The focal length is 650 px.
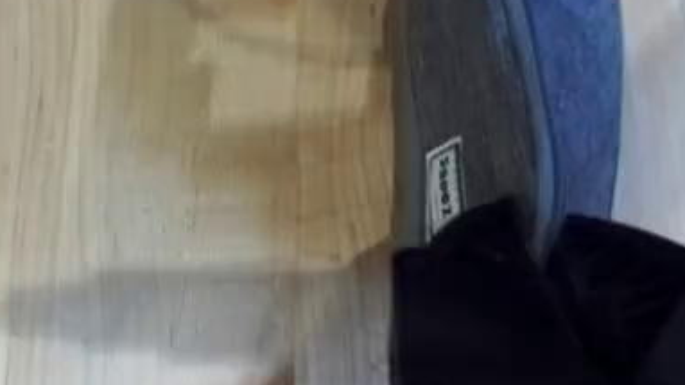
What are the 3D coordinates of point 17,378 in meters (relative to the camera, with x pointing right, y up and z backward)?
(-0.120, -0.069, -0.249)

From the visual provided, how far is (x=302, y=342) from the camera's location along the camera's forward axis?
0.264m

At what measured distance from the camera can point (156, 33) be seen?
0.290 metres

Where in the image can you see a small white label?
(447, 190)

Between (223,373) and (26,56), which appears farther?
(26,56)

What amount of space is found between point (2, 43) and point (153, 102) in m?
0.066

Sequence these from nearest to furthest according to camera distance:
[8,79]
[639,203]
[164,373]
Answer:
1. [164,373]
2. [8,79]
3. [639,203]

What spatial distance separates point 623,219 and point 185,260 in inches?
7.69

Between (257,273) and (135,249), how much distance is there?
49 mm

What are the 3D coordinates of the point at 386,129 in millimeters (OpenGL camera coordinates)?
(20, 28, -292)

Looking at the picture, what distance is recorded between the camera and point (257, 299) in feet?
0.873

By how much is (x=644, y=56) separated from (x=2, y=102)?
0.971ft

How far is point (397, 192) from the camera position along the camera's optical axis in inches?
11.12

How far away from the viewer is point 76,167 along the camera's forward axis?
10.66 inches

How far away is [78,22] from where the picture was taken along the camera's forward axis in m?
0.287

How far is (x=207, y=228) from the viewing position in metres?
0.271

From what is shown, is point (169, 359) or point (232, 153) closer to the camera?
point (169, 359)

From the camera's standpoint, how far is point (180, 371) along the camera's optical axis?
25.6 cm
